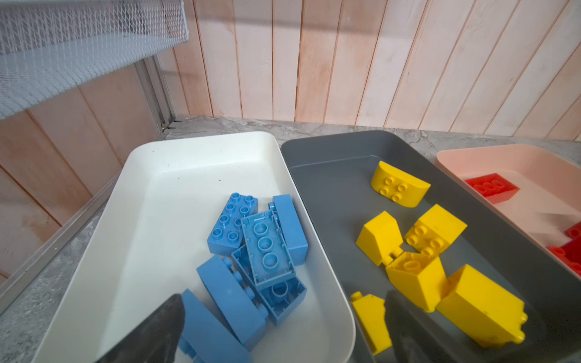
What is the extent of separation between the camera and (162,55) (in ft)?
1.31

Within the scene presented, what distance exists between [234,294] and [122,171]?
0.19 metres

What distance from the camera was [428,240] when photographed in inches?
7.67

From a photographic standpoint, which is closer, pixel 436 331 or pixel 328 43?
pixel 436 331

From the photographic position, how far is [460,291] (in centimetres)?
15.2

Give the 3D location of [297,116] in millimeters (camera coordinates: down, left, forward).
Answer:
(-150, -28, 457)

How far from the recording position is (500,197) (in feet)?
0.83

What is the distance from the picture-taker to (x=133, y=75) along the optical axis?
14.93 inches

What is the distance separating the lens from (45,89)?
0.14 meters

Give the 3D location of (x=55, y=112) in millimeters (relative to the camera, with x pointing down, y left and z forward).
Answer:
(-91, 295, 262)

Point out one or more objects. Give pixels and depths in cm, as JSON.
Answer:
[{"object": "dark grey tray", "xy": [333, 182], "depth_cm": 29.0}, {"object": "white tray", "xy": [175, 175], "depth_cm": 28.5}, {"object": "pink tray", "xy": [490, 157], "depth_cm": 30.7}]

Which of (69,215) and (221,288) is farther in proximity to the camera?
(69,215)

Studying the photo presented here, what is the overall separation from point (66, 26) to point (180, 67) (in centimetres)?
28.9

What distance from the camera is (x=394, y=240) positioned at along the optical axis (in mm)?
194

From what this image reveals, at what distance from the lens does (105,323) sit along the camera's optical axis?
0.527 ft

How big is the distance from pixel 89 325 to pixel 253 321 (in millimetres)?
130

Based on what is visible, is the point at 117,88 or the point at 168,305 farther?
the point at 117,88

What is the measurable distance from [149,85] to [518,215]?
626 millimetres
